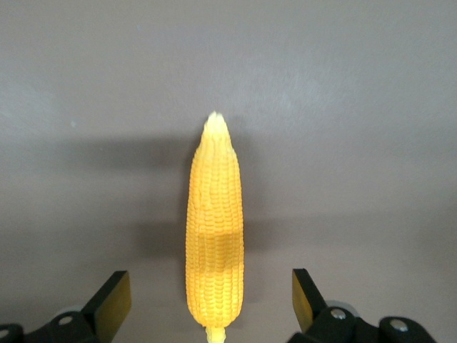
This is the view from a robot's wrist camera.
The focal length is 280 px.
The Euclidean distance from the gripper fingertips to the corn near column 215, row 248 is 4.9 centimetres.
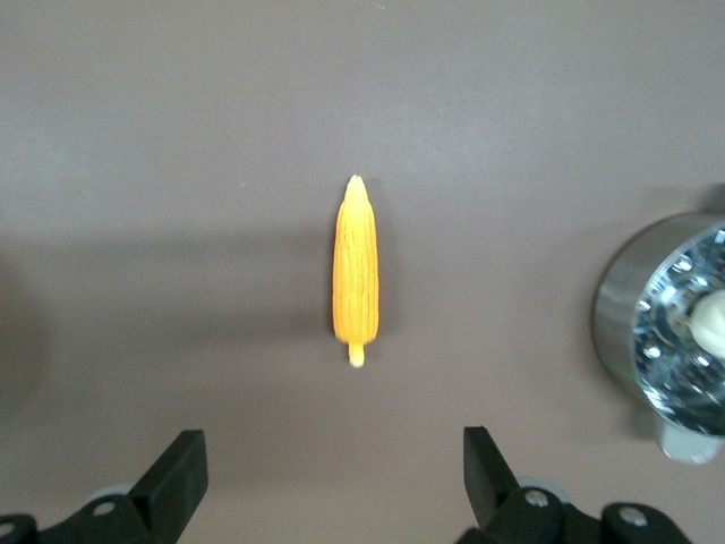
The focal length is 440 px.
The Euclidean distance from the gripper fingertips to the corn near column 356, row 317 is 29.9 centimetres.
